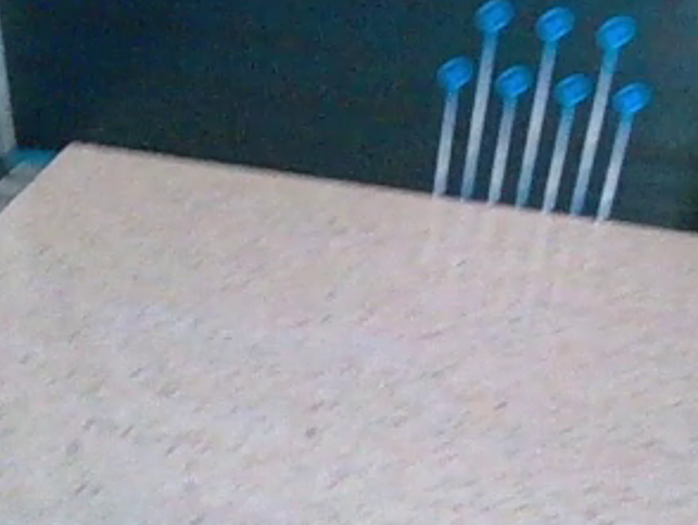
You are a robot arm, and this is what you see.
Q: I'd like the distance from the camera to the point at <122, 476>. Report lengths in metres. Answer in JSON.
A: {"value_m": 0.392}
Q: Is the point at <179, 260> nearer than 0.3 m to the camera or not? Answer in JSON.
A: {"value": false}
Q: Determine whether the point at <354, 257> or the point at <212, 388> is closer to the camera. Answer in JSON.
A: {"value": "point at <212, 388>"}
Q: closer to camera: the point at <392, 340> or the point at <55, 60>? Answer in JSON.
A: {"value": "point at <392, 340>"}
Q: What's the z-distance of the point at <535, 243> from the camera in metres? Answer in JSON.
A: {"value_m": 0.579}
